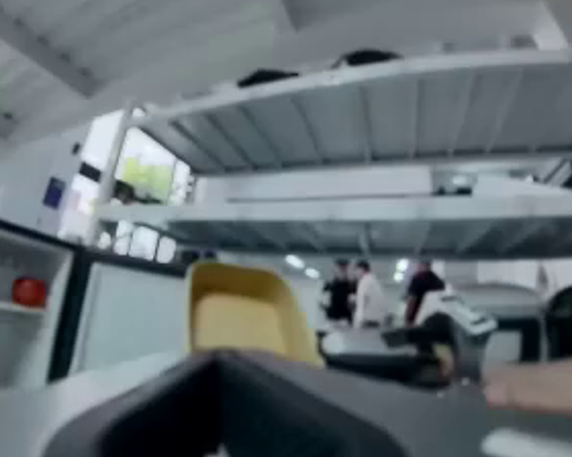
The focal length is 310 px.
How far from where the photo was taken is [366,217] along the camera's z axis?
2.450 feet

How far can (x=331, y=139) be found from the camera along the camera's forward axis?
125.6 cm

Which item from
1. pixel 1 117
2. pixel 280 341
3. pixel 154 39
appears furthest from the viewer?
pixel 1 117

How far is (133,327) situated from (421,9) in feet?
6.487

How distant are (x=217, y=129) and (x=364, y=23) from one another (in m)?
1.090

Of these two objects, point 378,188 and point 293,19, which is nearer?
point 378,188

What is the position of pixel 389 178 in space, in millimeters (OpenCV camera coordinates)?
(454, -211, 1349)

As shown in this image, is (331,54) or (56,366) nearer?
(56,366)

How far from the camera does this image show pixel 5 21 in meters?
1.353

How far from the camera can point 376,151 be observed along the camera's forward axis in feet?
4.338

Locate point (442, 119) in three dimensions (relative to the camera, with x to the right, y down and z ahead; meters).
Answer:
(0.568, -0.373, 1.045)

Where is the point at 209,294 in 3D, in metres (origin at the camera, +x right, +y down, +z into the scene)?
(-0.078, 0.071, 0.313)

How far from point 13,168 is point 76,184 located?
3.221ft

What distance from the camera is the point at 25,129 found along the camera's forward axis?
2710 mm

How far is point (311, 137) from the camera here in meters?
1.236

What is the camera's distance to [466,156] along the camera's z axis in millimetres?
1249

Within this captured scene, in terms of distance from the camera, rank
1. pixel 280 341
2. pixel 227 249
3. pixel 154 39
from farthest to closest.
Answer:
pixel 154 39
pixel 227 249
pixel 280 341

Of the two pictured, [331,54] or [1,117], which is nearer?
[331,54]

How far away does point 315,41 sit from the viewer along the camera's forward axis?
1595 millimetres

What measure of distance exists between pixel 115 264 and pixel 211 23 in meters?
1.835

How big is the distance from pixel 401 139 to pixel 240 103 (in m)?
0.658

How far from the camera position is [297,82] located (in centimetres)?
91.7

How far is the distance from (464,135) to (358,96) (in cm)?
50.2
